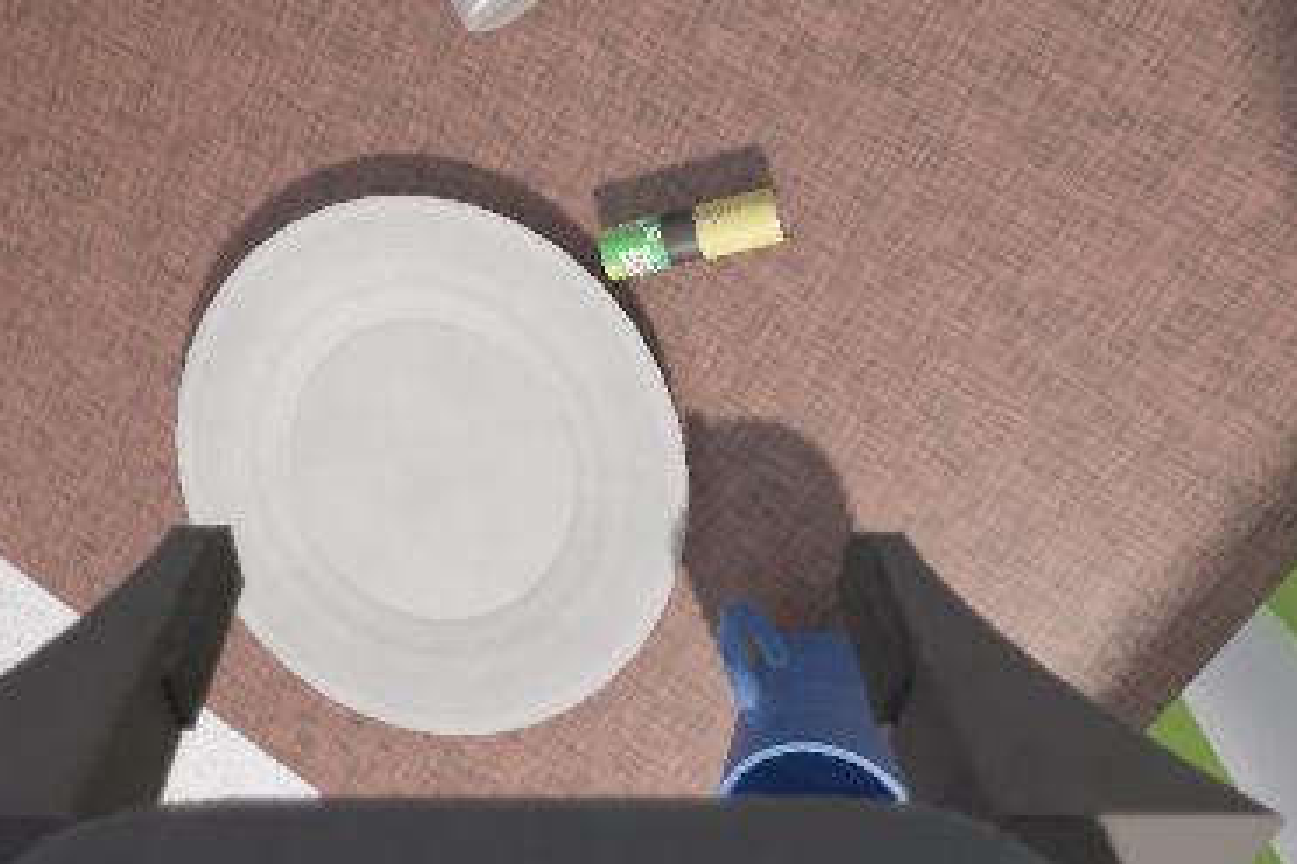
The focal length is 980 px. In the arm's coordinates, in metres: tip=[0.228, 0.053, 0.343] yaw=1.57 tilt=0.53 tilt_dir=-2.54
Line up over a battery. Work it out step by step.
Battery: pixel (690, 236)
Going straight down, the gripper lands at: (766, 307)
Gap right in the image ≈ -0.028 m
Gap up in the image ≈ 0.029 m
Image right, in the arm's axes = (cos(yaw), sin(yaw)) = (cos(1.57), sin(1.57)) = (0.001, 1.000)
Image up, in the arm's axes = (-sin(yaw), cos(yaw)) = (-1.000, 0.001)
Move = gap right * image right + gap up * image up = -0.028 * (0.001, 1.000) + 0.029 * (-1.000, 0.001) = (-0.029, -0.028) m
Goal = tip + move = (0.228, 0.053) + (-0.029, -0.028) = (0.199, 0.025) m
Distance to move = sqrt((-0.029)^2 + (-0.028)^2) = 0.040 m
Already lined up (within 0.02 m)? 0.040 >= 0.02, so no
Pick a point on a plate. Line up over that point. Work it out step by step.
Plate: pixel (435, 463)
Going straight down, the gripper lands at: (766, 307)
Gap right in the image ≈ -0.144 m
Gap up in the image ≈ -0.079 m
Image right, in the arm's axes = (cos(yaw), sin(yaw)) = (cos(1.57), sin(1.57)) = (0.001, 1.000)
Image up, in the arm's axes = (-sin(yaw), cos(yaw)) = (-1.000, 0.001)
Move = gap right * image right + gap up * image up = -0.144 * (0.001, 1.000) + (-0.079) * (-1.000, 0.001) = (0.079, -0.144) m
Goal = tip + move = (0.228, 0.053) + (0.079, -0.144) = (0.307, -0.091) m
Distance to move = sqrt(0.079^2 + (-0.144)^2) = 0.164 m
Already lined up (within 0.02 m)? 0.164 >= 0.02, so no
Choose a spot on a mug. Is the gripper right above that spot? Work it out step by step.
Mug: pixel (802, 715)
Going straight down, the gripper lands at: (766, 307)
Gap right in the image ≈ 0.028 m
Gap up in the image ≈ -0.136 m
Image right, in the arm's axes = (cos(yaw), sin(yaw)) = (cos(1.57), sin(1.57)) = (0.001, 1.000)
Image up, in the arm's axes = (-sin(yaw), cos(yaw)) = (-1.000, 0.001)
Move = gap right * image right + gap up * image up = 0.028 * (0.001, 1.000) + (-0.136) * (-1.000, 0.001) = (0.136, 0.028) m
Goal = tip + move = (0.228, 0.053) + (0.136, 0.028) = (0.364, 0.081) m
Distance to move = sqrt(0.136^2 + 0.028^2) = 0.139 m
Lined up (within 0.02 m)? 0.139 >= 0.02, so no
